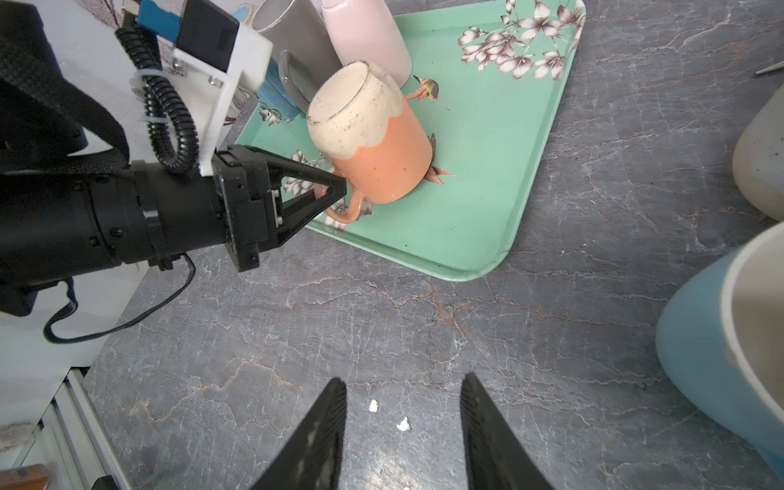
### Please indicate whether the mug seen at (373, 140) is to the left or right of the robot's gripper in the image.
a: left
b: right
a

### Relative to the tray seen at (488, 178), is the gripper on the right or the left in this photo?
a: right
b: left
b

